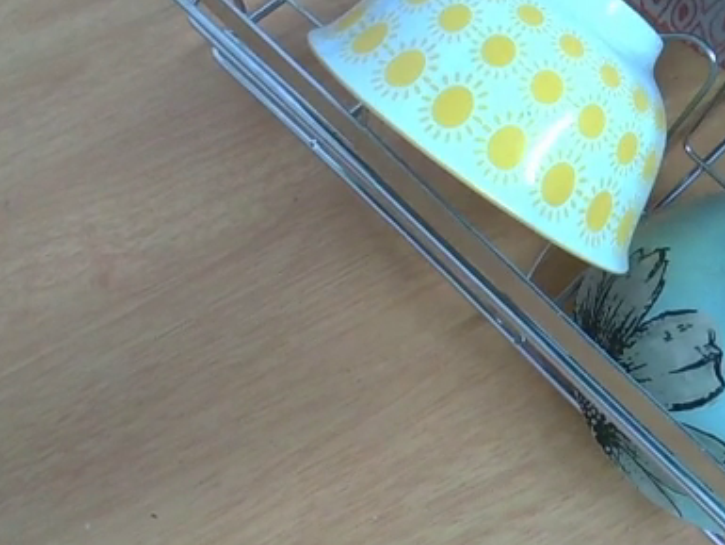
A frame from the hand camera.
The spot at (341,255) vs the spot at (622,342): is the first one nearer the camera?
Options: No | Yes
No

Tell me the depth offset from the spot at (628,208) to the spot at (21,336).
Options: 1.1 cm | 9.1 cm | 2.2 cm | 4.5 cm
9.1 cm

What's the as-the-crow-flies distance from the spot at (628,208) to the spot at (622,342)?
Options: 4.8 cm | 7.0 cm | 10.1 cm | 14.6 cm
4.8 cm

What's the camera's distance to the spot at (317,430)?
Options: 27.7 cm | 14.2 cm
27.7 cm

